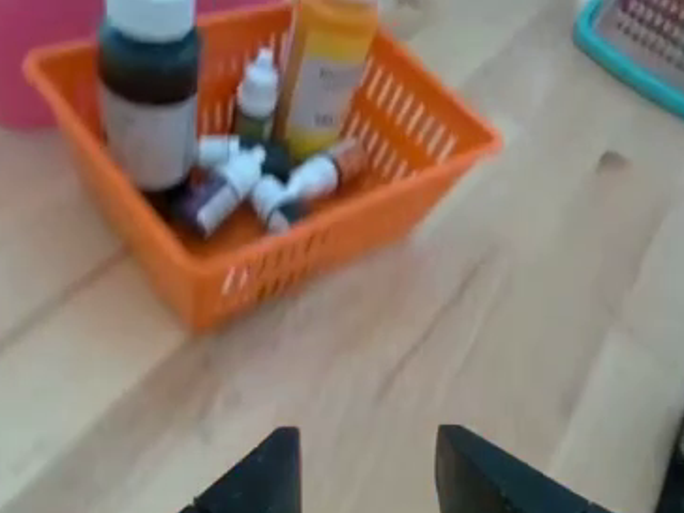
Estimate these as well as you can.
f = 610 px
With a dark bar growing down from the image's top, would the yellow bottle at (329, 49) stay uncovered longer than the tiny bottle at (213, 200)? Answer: no
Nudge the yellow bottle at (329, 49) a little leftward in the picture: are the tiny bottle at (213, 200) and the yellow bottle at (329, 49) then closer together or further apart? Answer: closer together
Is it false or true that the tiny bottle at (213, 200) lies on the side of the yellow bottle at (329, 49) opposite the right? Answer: true
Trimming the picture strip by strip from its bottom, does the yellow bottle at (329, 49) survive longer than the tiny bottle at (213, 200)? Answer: yes
